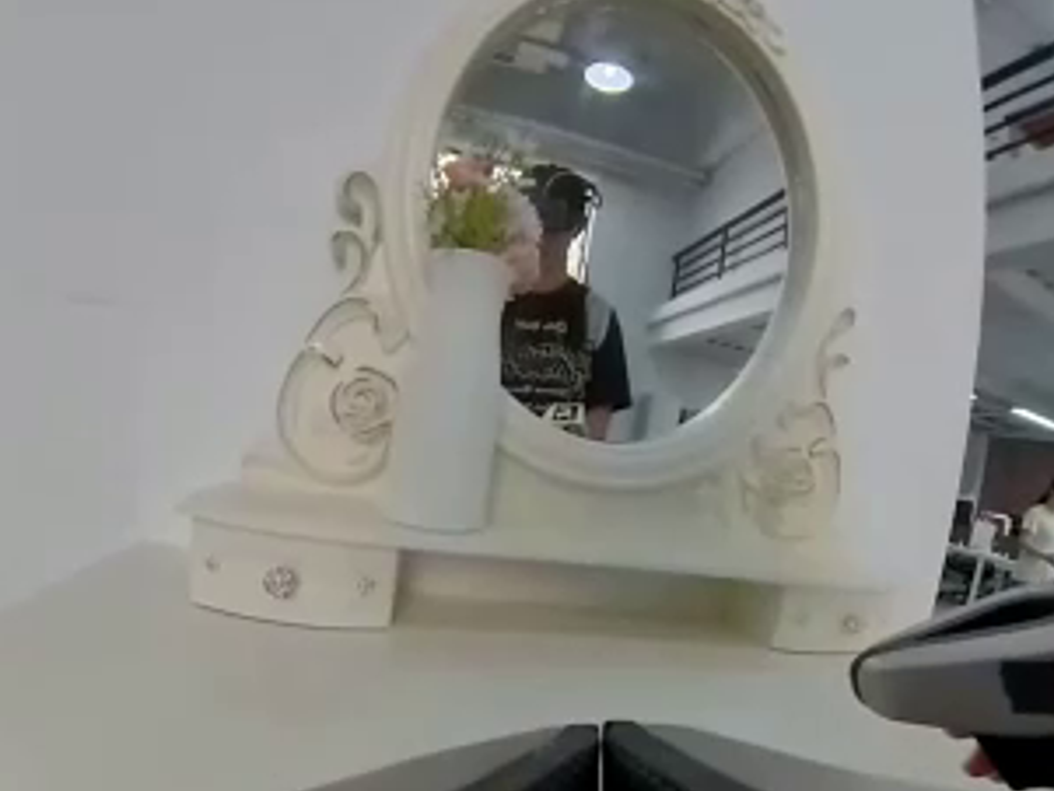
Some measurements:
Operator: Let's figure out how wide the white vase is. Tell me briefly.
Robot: Roughly 8.7 cm.
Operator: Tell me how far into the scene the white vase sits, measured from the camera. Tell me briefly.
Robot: Roughly 42.7 cm from the viewpoint.
